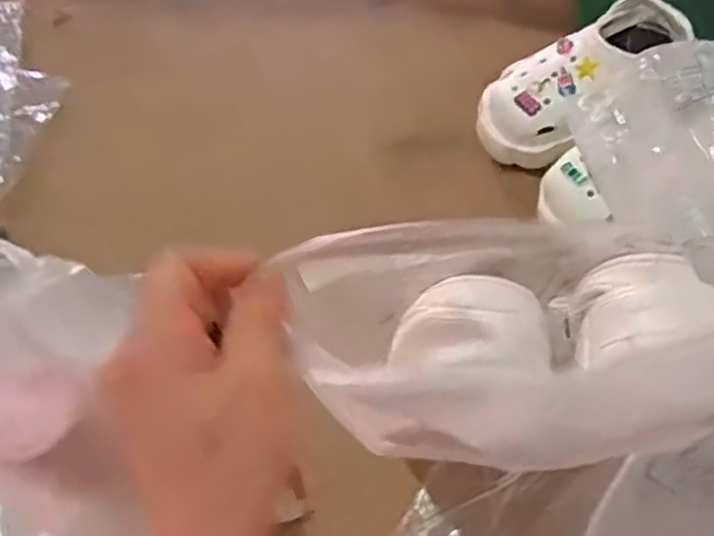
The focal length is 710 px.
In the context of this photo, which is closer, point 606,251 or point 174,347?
point 174,347

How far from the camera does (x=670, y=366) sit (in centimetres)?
34.9

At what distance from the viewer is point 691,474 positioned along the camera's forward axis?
570 millimetres

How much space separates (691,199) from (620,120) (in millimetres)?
96

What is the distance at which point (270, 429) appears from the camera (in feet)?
0.889

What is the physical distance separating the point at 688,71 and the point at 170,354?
52.0 cm

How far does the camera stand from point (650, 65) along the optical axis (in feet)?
1.965

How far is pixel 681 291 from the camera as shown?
0.369 metres

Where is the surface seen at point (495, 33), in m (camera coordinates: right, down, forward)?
(0.186, -0.313, 0.924)

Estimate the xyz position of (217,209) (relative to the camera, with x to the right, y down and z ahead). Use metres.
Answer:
(-0.143, -0.066, 0.845)

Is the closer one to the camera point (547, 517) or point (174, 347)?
point (174, 347)

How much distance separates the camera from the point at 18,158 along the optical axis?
830mm

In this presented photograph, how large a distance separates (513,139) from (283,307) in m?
0.468

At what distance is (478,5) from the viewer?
36.31 inches

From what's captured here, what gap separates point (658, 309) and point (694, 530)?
29.3 centimetres

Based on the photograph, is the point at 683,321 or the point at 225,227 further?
the point at 225,227

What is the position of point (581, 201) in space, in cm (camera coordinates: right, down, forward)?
(21.5, -6.4, 65.2)

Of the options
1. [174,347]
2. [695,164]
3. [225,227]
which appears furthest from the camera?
[225,227]

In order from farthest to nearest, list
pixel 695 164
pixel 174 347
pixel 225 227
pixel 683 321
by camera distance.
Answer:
1. pixel 225 227
2. pixel 695 164
3. pixel 683 321
4. pixel 174 347

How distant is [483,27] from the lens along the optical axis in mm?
923

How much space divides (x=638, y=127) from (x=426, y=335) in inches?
13.19

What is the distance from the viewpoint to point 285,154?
0.860 metres

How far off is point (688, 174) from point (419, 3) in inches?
18.38
